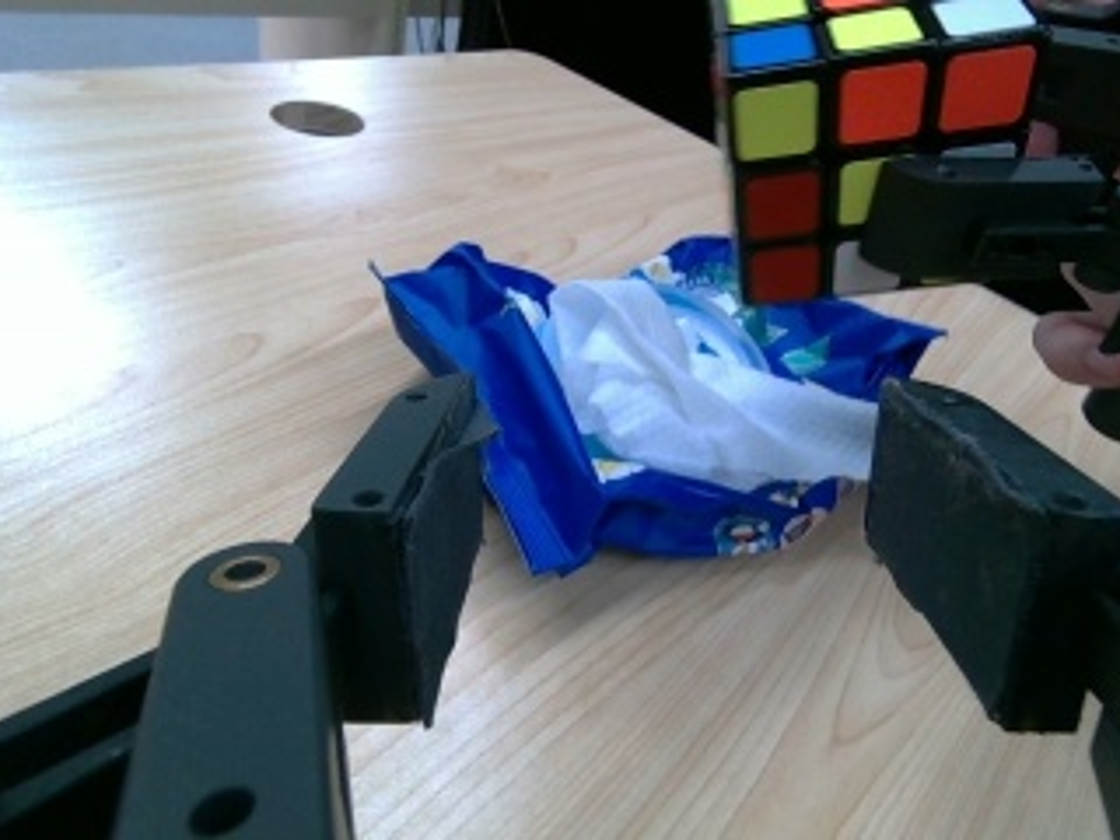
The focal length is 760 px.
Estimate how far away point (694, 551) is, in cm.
22.9
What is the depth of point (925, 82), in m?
0.144
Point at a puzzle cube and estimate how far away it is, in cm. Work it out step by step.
Position in the image: (862, 82)
Edge pixels: (726, 152), (1016, 152)
Size in pixels = 1016 - 726 = 290 px
Actual size ≈ 5.9 cm
Depth = focal length · actual size / size in pixels = 760 · 5.9 / 290 = 15.5 cm
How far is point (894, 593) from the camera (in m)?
0.245
